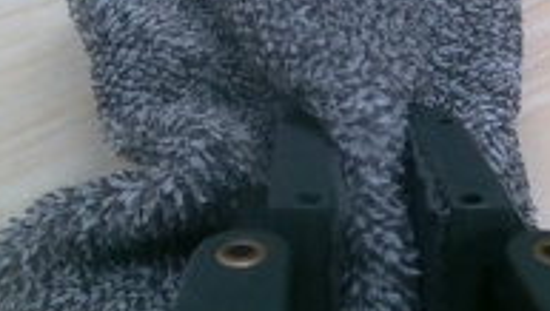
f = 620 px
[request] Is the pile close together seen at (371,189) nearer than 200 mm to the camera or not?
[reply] Yes
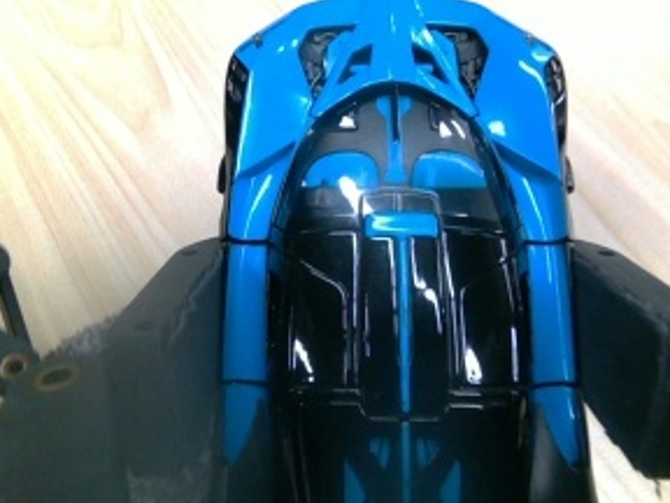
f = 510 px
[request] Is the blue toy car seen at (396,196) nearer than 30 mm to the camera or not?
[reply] No
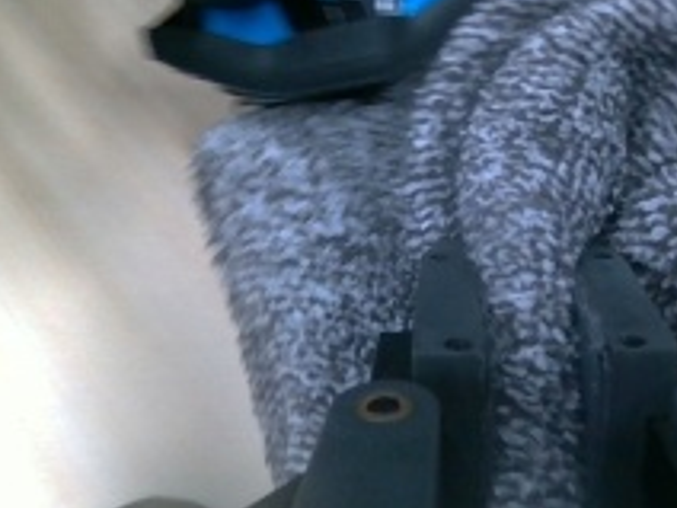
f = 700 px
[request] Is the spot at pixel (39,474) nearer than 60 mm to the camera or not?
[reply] No
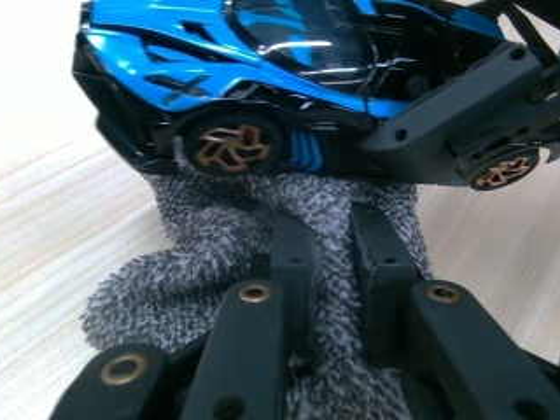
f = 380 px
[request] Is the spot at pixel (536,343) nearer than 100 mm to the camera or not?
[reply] No
